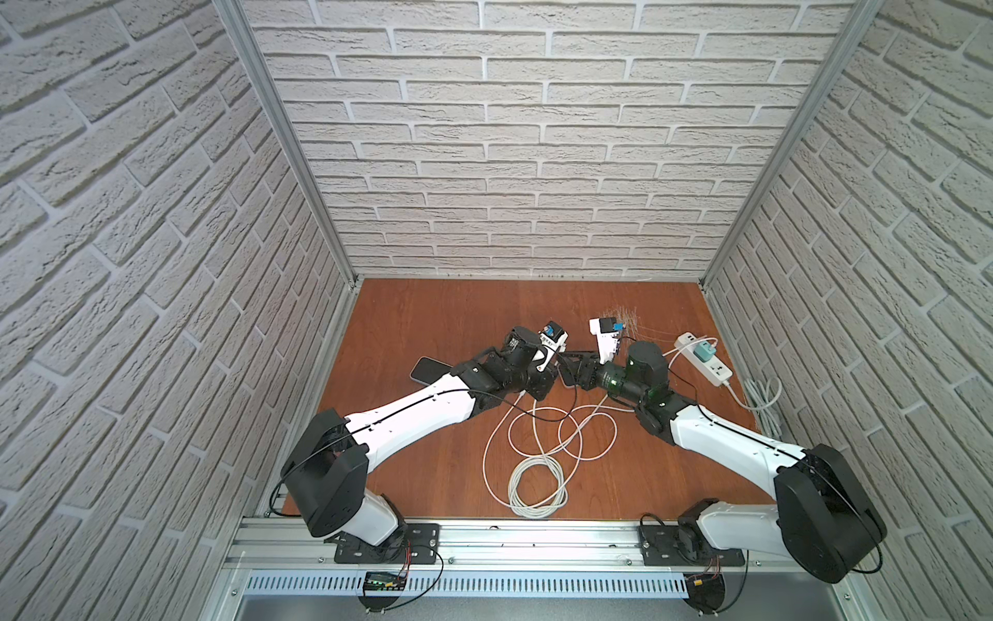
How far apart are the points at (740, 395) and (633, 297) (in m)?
0.400
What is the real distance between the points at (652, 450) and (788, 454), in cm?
43.4
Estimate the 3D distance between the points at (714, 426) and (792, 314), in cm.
52.9
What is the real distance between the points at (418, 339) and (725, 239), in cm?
96.5
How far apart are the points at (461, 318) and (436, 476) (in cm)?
45.4
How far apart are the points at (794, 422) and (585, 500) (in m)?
0.537
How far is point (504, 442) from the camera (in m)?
0.888
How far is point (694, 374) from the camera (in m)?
1.009
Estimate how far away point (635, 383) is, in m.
0.674
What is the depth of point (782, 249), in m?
0.934
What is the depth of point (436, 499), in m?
0.814
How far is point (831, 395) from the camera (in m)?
0.787
